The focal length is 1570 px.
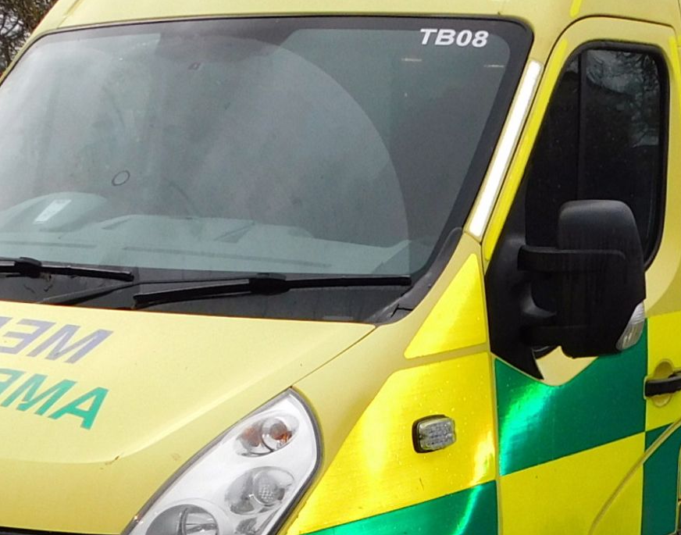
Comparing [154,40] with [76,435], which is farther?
[154,40]

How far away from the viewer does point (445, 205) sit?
3523 mm

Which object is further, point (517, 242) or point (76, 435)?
point (517, 242)

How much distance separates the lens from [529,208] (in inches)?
144

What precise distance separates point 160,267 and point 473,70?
871mm

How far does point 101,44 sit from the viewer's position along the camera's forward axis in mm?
4278

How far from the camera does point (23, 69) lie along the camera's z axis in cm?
444

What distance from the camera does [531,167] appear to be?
366 cm

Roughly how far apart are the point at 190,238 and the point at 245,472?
2.78 feet

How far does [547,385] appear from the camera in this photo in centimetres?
361

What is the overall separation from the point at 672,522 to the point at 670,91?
115 cm

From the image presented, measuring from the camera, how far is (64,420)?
3068 millimetres

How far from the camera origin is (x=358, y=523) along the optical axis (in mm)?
3053

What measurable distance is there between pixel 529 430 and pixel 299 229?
2.29 ft

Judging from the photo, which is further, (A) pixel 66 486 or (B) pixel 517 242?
(B) pixel 517 242

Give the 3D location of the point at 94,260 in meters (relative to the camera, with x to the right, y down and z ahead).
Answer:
(-0.58, -0.02, 3.69)

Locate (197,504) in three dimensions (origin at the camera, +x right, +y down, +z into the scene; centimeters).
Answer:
(-27, 44, 291)

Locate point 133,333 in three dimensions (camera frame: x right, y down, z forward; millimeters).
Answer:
(-441, 140, 3334)

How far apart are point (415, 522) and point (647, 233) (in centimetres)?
132

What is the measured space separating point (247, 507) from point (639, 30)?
1.86m

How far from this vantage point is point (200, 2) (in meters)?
4.16
